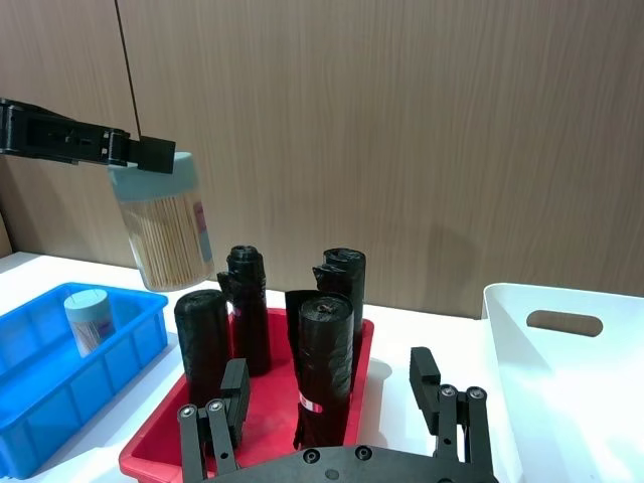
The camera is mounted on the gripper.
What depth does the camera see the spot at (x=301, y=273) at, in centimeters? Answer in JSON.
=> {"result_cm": 67.3}
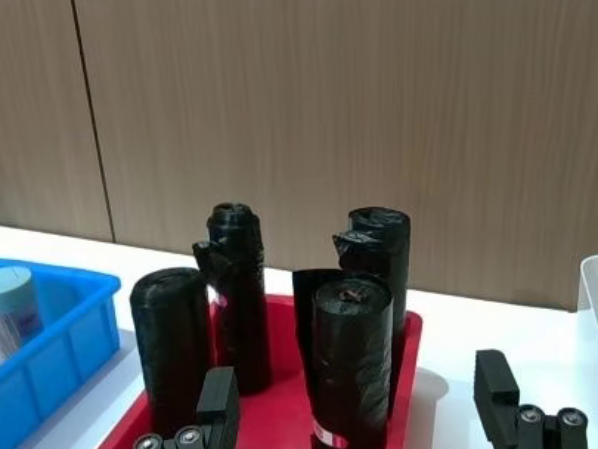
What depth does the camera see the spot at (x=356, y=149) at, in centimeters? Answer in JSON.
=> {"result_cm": 61.0}
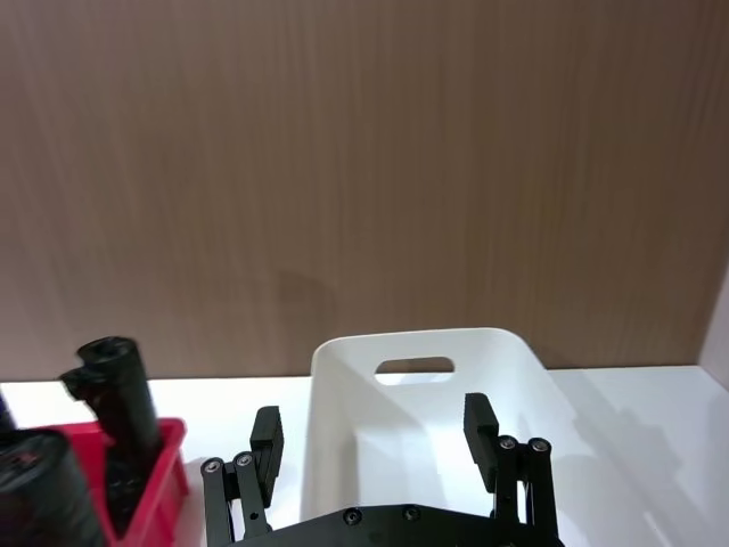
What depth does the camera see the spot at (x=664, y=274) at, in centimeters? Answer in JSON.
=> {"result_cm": 50.1}
